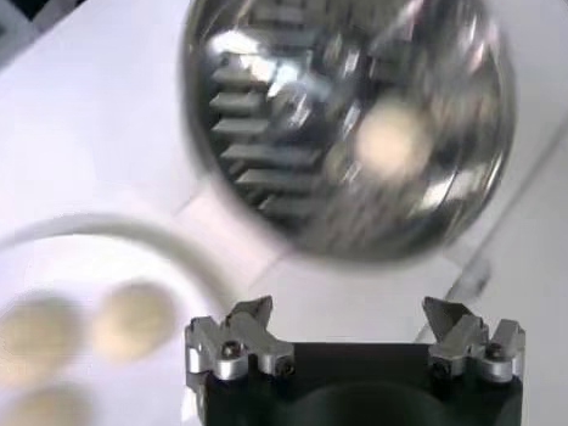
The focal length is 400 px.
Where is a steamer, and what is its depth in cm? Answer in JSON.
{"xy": [291, 121], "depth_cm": 37.6}
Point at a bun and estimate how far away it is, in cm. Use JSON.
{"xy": [389, 136], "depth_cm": 39.5}
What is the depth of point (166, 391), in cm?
46.4
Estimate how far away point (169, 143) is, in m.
0.49
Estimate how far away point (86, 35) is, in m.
0.46
